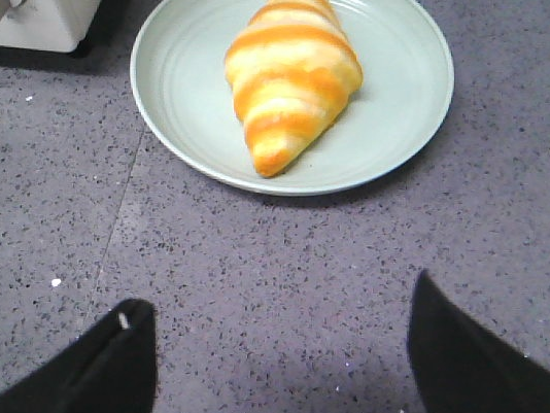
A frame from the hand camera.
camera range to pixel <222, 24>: 35.7cm
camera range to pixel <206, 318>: 25.8cm
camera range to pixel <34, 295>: 26.3cm
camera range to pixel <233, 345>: 25.1cm
